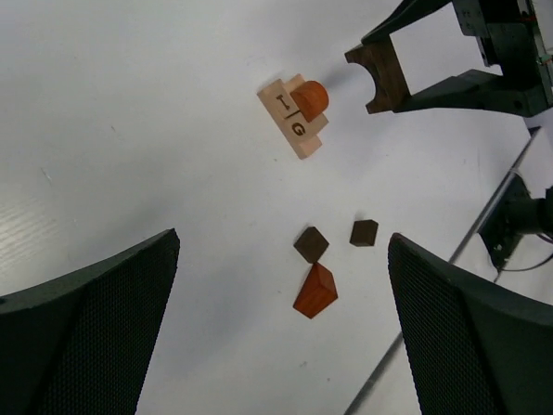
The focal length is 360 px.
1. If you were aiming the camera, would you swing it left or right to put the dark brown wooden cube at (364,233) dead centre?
Right.
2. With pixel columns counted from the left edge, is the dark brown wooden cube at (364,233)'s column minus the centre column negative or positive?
Positive.
